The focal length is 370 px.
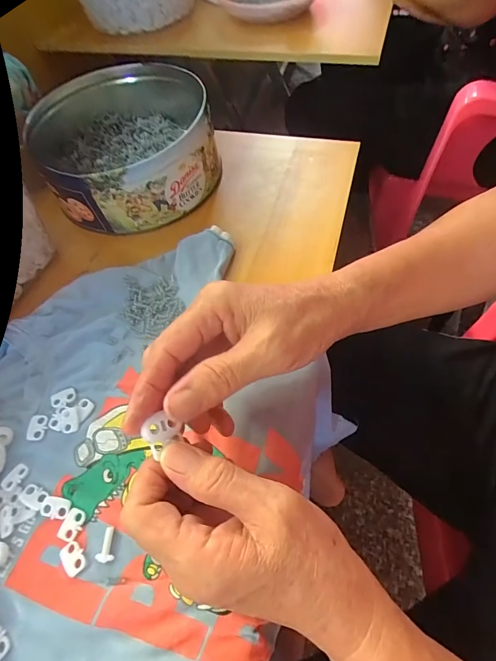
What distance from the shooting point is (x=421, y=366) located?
1.227 feet

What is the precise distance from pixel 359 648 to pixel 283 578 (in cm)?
4.9

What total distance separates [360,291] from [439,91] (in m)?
0.651

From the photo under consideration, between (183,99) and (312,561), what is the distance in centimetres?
49.1

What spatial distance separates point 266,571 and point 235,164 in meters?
0.399

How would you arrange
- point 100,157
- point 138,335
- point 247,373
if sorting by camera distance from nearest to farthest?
1. point 247,373
2. point 138,335
3. point 100,157

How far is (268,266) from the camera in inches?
13.75

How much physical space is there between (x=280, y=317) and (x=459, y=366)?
26.2cm

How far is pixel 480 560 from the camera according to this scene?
1.074 feet

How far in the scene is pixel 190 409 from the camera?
0.193 metres

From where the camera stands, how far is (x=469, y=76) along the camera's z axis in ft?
2.021

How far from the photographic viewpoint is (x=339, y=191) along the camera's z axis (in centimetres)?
39.0

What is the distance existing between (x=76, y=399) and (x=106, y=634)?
151 millimetres

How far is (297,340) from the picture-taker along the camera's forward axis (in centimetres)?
20.1

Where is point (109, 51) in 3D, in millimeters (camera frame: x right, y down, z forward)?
(-244, -494, 653)

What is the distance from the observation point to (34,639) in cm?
21.1

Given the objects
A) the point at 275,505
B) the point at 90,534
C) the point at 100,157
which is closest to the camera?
the point at 275,505

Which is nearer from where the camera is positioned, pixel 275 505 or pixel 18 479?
pixel 275 505

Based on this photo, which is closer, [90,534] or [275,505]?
[275,505]

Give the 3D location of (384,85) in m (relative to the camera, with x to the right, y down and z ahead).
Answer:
(0.247, -0.442, 0.667)

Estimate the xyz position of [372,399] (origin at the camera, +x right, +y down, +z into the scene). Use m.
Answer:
(0.130, 0.072, 0.388)

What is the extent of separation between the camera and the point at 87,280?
0.339 meters
